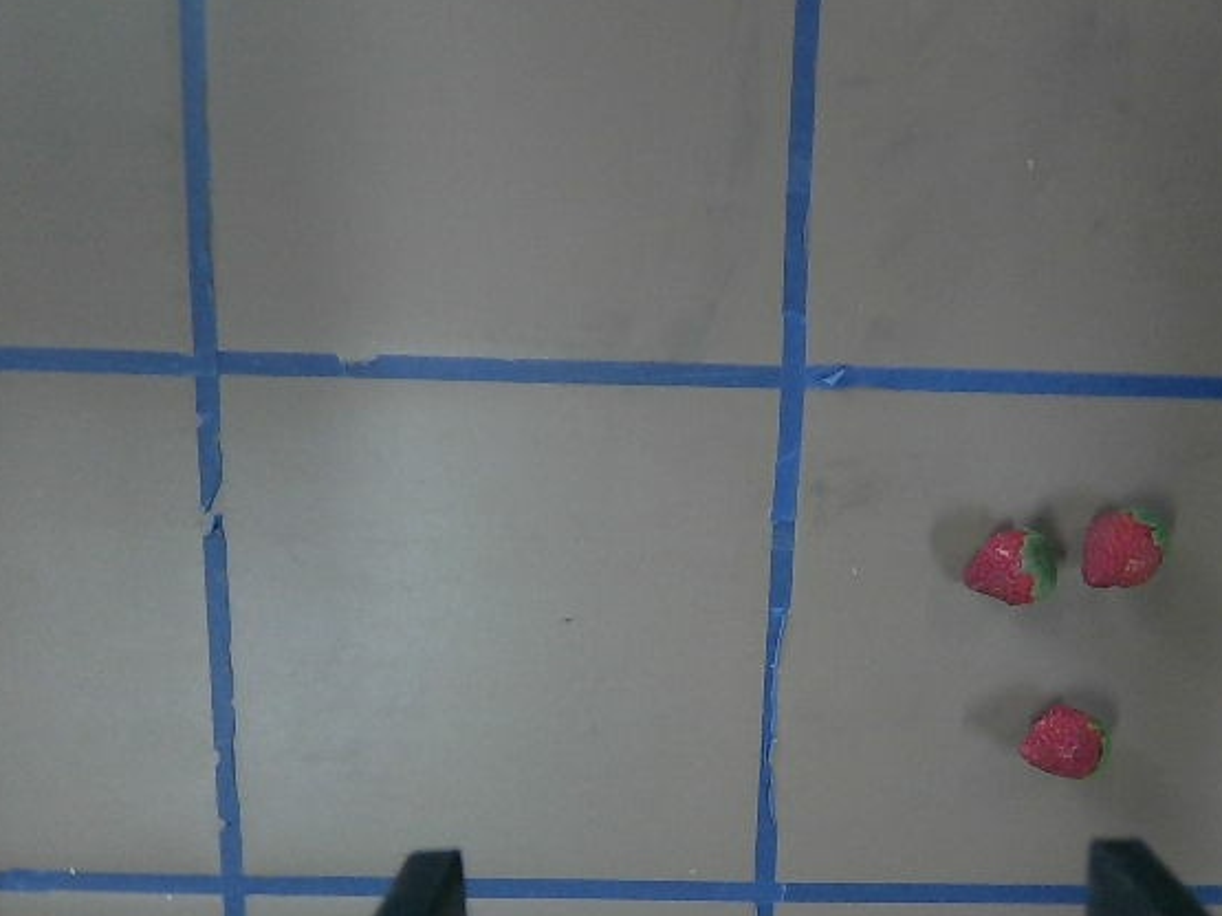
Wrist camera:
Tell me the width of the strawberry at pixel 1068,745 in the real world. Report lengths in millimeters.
30
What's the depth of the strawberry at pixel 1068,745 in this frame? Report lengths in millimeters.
431
